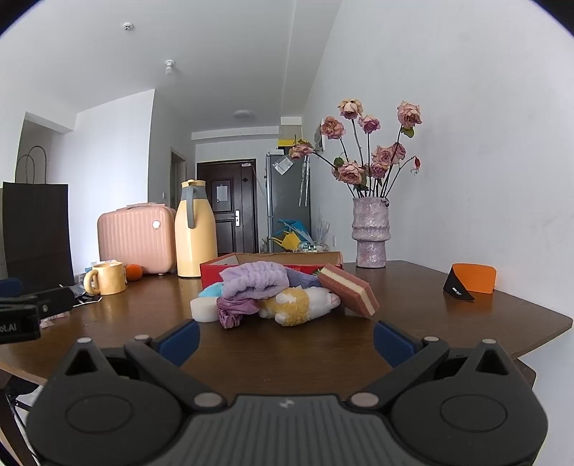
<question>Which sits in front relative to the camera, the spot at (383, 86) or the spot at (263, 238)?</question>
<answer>the spot at (383, 86)</answer>
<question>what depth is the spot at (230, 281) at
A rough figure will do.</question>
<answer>395 mm</answer>
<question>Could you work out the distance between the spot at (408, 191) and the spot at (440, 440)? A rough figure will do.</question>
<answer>1058 mm</answer>
